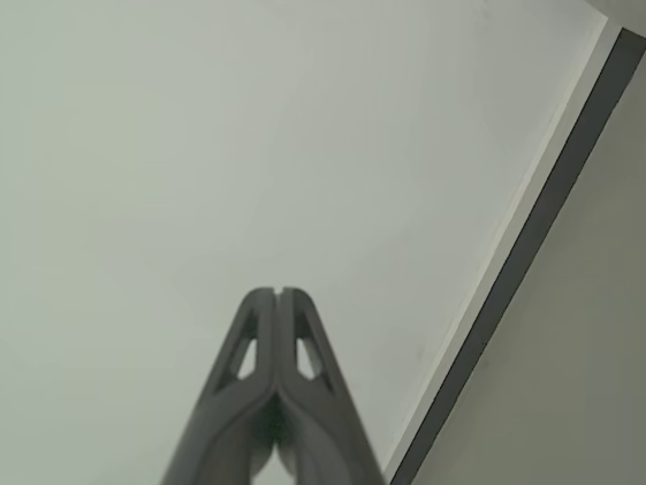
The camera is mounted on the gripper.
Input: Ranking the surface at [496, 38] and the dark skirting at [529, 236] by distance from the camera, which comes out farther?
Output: dark skirting at [529, 236]
